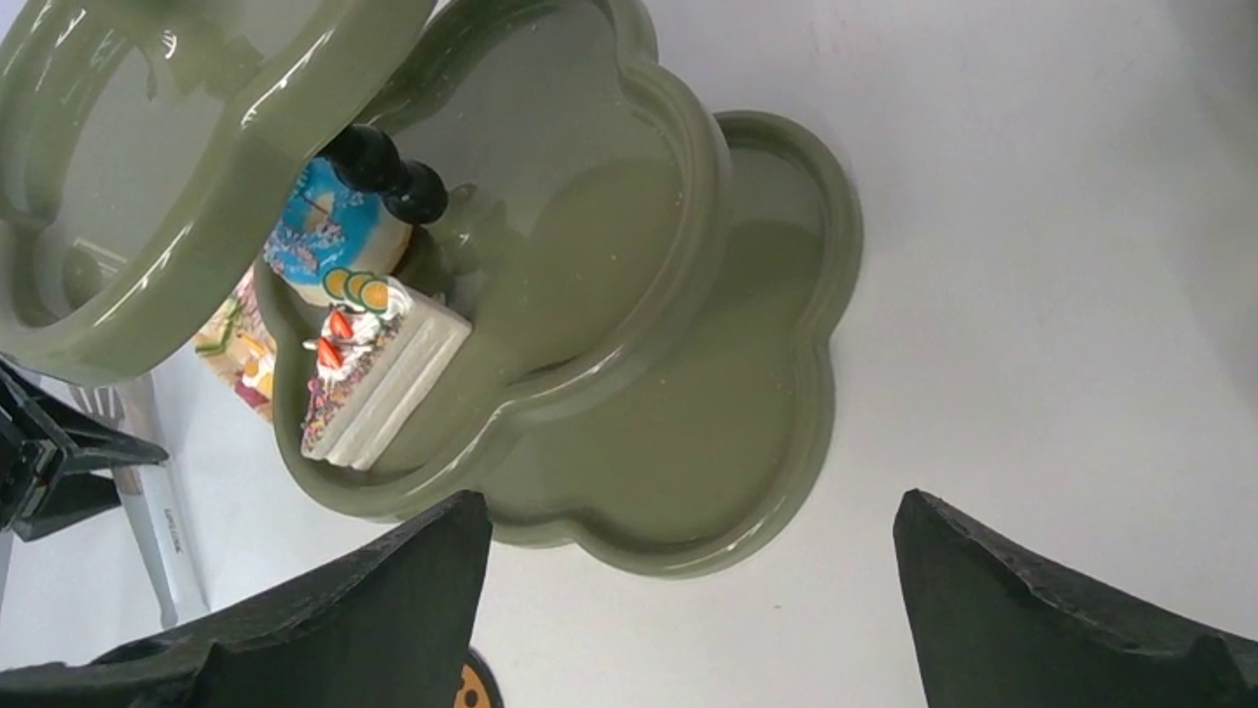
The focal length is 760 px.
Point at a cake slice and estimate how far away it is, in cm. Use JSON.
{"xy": [392, 336], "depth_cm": 26.8}
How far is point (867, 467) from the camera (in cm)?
33.9
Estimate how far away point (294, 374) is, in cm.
31.2
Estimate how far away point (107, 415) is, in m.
0.625
